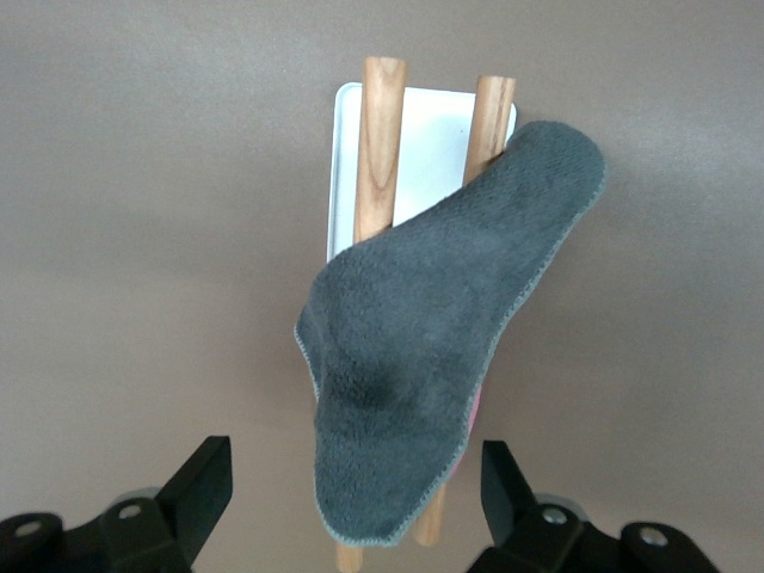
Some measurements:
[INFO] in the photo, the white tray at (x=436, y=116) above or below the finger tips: above
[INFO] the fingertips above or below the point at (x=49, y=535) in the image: above
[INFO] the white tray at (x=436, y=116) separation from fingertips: 206 mm
